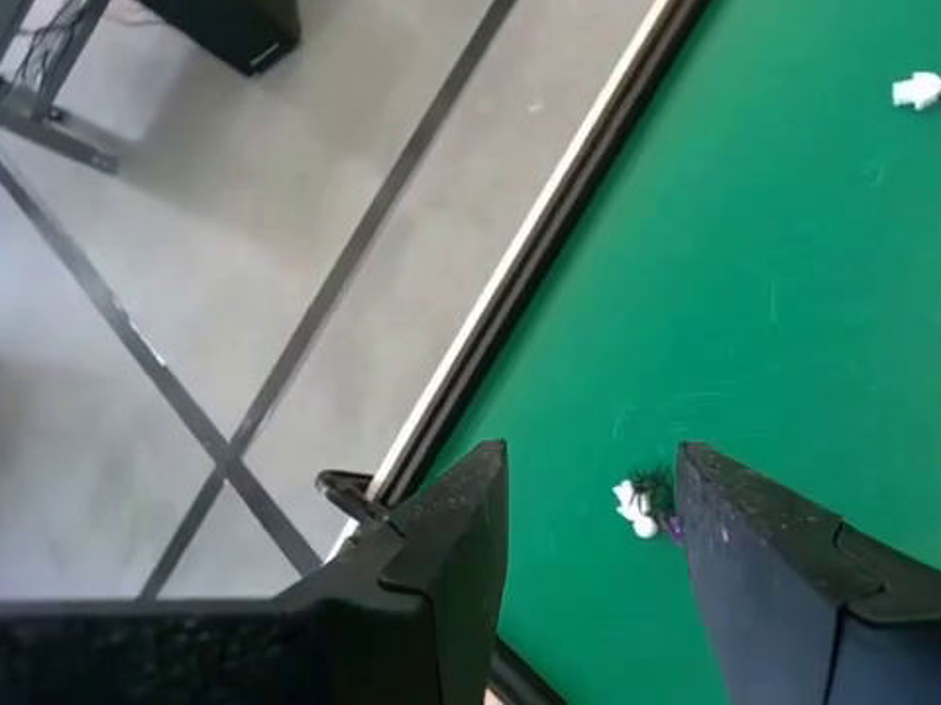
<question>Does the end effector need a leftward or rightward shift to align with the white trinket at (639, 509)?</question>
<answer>Right</answer>
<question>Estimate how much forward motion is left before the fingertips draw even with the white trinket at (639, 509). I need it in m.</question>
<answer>Approximately 0.231 meters</answer>
